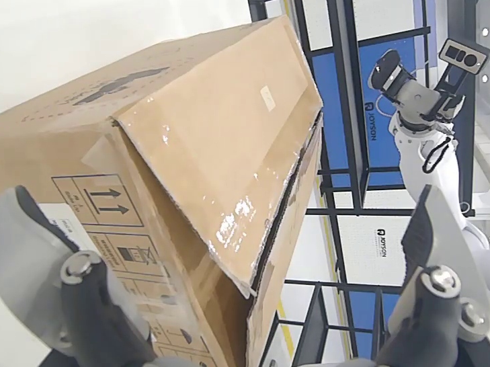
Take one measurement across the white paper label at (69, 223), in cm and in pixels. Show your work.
Real size ≈ 3.4 cm
Endpoints: (49, 203), (97, 251)
Size in pixels = √((97 − 49)² + (251 − 203)²) = 68 px
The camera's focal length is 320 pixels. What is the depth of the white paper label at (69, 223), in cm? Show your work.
Distance = focal length × real size ÷ size in pixels = 320 × 3.4 ÷ 68 = 16.0 cm
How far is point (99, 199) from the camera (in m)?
0.15
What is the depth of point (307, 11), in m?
2.87
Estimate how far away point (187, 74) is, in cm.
16.6
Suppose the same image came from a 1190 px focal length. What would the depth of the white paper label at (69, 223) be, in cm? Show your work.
Distance = focal length × real size ÷ size in pixels = 1190 × 3.4 ÷ 68 = 59.5 cm
